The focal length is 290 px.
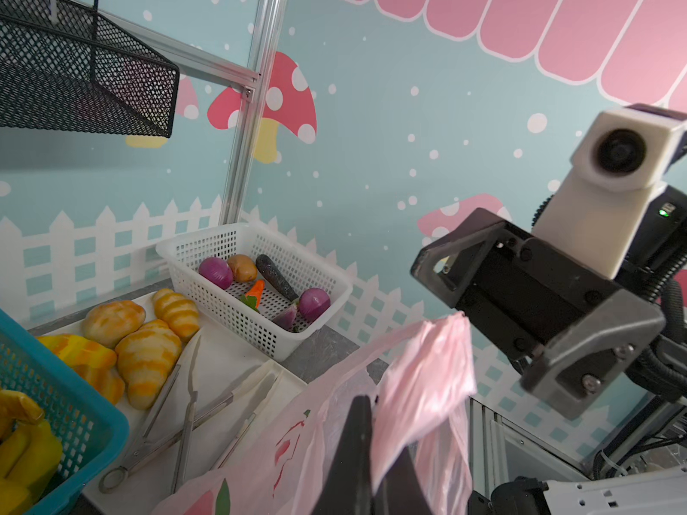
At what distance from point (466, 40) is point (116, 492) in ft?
2.56

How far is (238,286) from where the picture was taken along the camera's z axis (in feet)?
2.37

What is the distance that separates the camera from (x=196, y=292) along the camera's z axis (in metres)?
0.59

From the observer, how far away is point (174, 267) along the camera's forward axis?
1.929ft

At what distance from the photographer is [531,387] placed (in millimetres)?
101

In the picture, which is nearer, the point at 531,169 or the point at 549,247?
the point at 549,247

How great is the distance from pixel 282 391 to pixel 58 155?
1.575 ft

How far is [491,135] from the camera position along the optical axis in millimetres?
507

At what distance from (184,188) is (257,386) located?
43.0 centimetres

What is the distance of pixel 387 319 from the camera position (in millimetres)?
703

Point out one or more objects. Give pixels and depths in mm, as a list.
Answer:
- bread tray [221,357]: 547 mm

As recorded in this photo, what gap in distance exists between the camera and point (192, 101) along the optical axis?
0.59 meters

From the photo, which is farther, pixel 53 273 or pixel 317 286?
pixel 317 286

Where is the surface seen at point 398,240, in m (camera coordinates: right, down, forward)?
(0.128, -0.037, 0.638)

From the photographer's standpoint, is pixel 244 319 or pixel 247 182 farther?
pixel 247 182

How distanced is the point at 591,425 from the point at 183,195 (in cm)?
99.3

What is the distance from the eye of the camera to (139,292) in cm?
61.8

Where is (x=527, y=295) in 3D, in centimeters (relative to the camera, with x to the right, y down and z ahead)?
(11.8, 2.2, 17.3)
